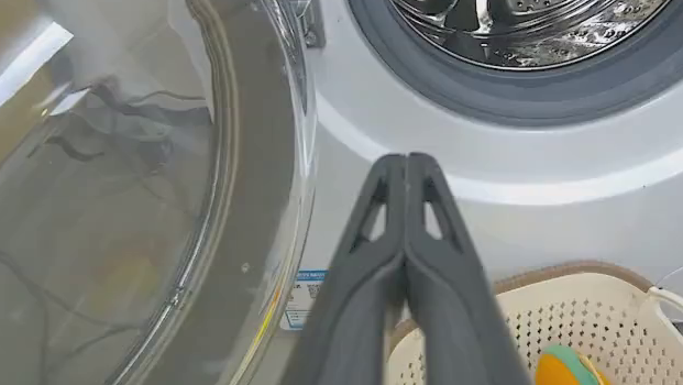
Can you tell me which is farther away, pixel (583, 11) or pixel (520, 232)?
Pixel (583, 11).
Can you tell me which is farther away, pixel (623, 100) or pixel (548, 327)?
Pixel (548, 327).
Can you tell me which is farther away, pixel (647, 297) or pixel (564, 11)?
Pixel (564, 11).
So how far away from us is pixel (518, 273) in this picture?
57.3 cm.
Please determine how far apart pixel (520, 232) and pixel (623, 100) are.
16.7 cm.
